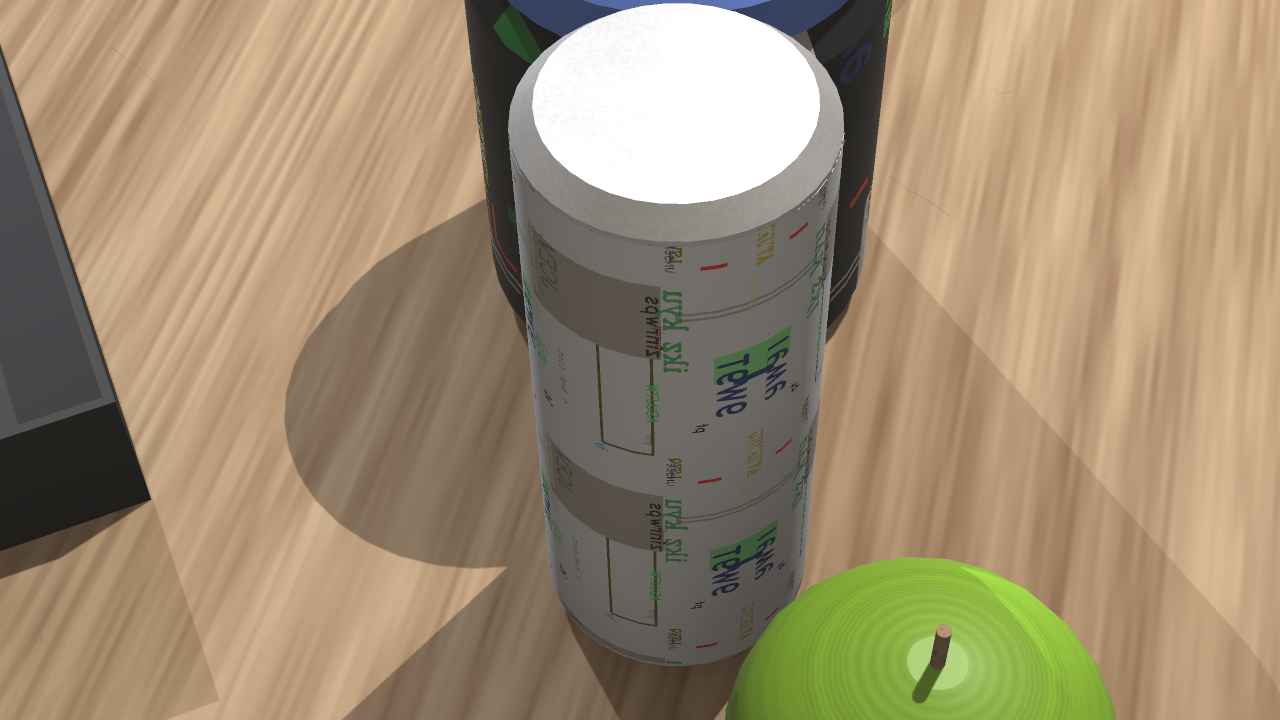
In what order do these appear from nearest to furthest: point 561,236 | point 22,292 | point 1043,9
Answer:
1. point 561,236
2. point 22,292
3. point 1043,9

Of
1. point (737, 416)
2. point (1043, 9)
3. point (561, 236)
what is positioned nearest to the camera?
point (561, 236)

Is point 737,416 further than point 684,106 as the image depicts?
Yes

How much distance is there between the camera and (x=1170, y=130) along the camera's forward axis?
1.604ft

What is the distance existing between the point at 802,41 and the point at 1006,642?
0.393 ft

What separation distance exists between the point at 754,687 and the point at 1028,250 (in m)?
0.168

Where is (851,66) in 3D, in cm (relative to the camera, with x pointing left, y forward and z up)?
(-4.1, 38.1, 5.7)

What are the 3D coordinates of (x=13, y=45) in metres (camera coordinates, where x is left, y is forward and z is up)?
(0.165, 0.515, 0.083)

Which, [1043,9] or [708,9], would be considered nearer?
[708,9]

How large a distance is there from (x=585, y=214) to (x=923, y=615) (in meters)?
0.092

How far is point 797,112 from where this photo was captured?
0.304 m

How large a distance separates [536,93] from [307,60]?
217 millimetres

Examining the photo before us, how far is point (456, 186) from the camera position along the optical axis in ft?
1.577

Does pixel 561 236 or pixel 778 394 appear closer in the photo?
pixel 561 236

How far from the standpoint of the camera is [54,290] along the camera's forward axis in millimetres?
458

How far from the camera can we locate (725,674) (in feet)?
1.295

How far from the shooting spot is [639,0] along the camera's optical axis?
355mm

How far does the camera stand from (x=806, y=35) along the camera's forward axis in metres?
0.371

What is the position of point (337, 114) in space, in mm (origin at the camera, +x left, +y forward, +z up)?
(77, 497, 62)

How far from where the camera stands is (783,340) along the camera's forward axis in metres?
0.321

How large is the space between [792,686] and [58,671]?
0.523 feet

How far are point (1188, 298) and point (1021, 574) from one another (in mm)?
89

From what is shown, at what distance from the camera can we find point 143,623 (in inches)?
15.92
